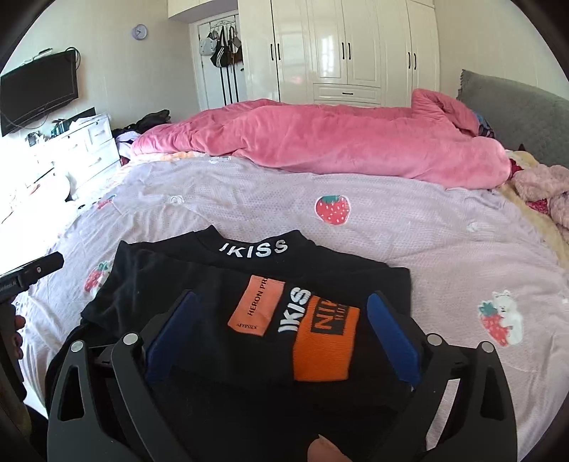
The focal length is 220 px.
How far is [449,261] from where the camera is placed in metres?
0.245

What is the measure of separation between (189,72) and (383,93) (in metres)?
2.710

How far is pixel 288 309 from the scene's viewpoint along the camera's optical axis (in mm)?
213

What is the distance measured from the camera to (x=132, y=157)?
0.874 metres

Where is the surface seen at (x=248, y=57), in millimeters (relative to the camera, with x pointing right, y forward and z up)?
(-401, 1916, 2070)

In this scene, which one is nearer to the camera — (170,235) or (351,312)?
(351,312)

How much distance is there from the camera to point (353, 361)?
157mm

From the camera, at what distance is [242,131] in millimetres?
580

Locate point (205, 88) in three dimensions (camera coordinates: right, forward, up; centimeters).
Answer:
(-119.6, 269.1, 226.7)

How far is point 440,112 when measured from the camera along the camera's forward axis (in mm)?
726

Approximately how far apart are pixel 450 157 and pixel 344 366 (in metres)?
0.496

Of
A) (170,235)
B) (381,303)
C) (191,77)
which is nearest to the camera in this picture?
(381,303)

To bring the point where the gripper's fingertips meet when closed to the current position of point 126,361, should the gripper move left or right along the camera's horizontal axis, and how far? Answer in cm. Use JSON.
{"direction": "left", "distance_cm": 5.4}

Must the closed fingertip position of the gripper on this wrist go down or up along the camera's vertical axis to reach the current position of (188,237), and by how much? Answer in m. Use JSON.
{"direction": "up", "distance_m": 0.032}

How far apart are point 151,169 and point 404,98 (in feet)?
8.779

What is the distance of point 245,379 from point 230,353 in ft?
0.093

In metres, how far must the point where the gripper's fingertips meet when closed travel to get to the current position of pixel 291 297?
0.098

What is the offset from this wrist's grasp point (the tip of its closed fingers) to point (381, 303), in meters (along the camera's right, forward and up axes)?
(0.047, -0.035, 0.003)

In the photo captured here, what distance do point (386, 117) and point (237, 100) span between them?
264.8 centimetres

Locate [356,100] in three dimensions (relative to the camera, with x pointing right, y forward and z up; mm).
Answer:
(857, 2080, 1546)

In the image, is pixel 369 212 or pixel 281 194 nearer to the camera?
pixel 369 212

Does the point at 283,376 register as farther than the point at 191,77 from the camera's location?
No

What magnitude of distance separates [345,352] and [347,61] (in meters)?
2.693

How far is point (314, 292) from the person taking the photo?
0.732ft

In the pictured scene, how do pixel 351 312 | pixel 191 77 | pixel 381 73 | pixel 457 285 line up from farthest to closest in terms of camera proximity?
pixel 191 77 > pixel 381 73 > pixel 457 285 > pixel 351 312

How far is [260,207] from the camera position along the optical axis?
14.97 inches

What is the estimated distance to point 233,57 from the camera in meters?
2.293
